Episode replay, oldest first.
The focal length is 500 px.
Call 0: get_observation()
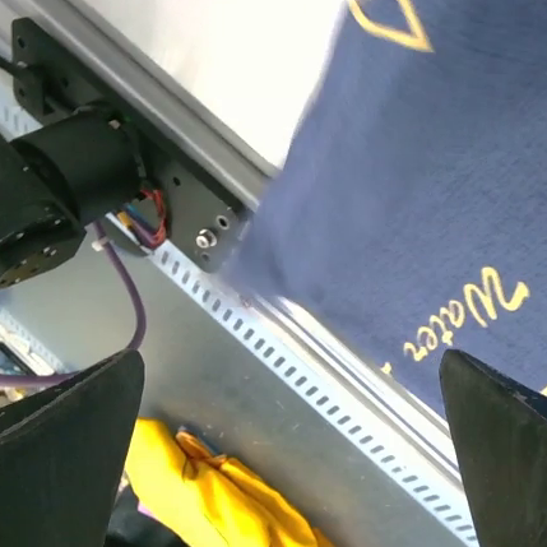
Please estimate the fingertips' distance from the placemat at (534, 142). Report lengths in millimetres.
131 mm
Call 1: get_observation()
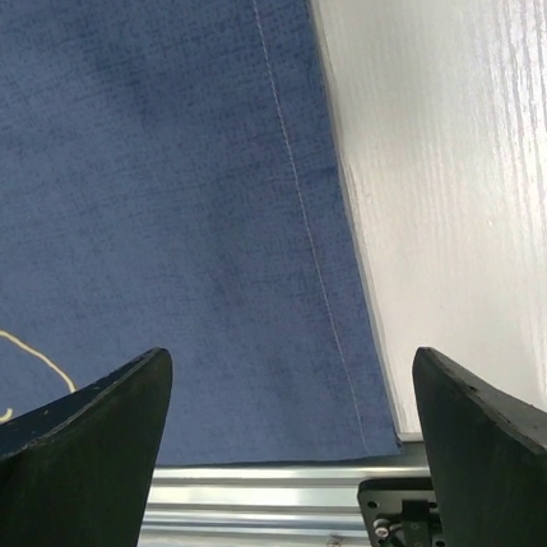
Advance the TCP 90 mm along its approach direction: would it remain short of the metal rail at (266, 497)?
Nope
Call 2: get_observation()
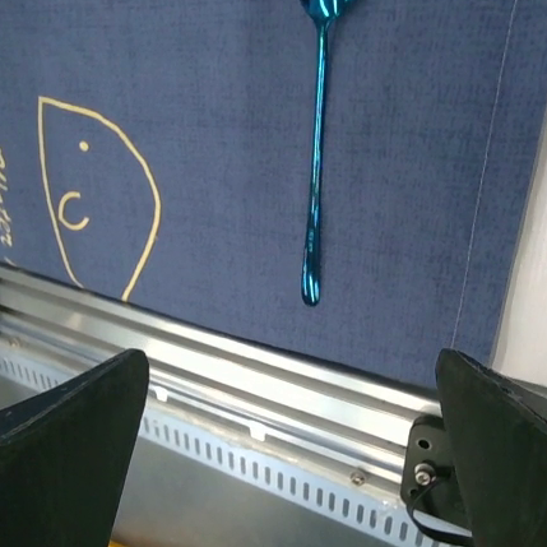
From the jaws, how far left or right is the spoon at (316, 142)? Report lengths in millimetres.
Right by 11 mm
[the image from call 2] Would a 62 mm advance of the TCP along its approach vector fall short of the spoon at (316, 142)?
Yep
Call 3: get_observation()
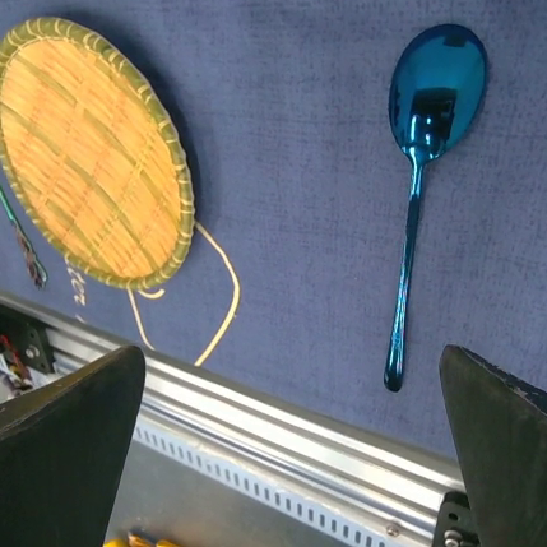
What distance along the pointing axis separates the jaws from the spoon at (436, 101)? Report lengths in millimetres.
118 mm
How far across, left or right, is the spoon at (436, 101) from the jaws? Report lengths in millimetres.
Right by 61 mm
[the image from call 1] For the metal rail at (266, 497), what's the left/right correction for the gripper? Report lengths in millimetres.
Left by 24 mm
